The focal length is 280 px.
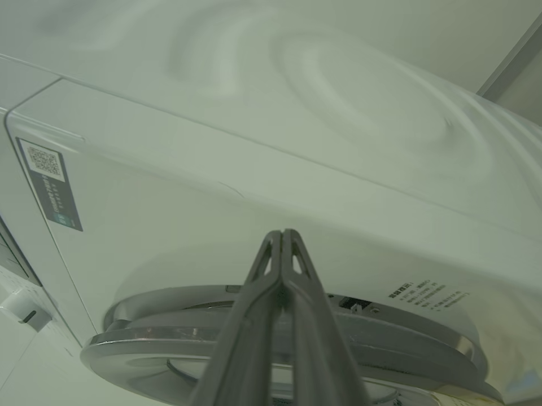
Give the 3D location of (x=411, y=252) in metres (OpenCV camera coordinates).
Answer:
(0.073, 0.026, 0.142)

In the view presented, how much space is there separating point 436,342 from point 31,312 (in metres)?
0.378

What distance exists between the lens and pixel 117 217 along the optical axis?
0.515ft

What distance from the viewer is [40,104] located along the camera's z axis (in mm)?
128

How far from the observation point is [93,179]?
13.8 cm

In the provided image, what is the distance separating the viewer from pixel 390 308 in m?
0.178

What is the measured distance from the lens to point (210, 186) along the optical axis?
13.0 centimetres

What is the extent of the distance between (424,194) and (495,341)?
140 mm

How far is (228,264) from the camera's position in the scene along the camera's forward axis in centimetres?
17.3

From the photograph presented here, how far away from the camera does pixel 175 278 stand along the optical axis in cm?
19.5

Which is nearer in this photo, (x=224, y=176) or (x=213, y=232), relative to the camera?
(x=224, y=176)

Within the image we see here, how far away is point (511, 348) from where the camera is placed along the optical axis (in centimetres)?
20.7

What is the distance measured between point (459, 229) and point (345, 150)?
8.0 centimetres

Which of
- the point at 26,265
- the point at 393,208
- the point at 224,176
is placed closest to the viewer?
the point at 224,176

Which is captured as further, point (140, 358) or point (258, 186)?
point (140, 358)

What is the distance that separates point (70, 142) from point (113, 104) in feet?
0.090

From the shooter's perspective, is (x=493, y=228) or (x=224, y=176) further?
(x=493, y=228)

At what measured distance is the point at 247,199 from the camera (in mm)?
131

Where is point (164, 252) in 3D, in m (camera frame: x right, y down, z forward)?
(-0.065, 0.030, 0.175)

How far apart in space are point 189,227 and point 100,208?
49 millimetres

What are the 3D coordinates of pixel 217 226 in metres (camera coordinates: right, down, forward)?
(-0.028, 0.013, 0.149)

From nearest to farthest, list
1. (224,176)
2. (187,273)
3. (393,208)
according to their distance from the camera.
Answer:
1. (224,176)
2. (393,208)
3. (187,273)

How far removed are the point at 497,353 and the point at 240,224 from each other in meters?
0.238
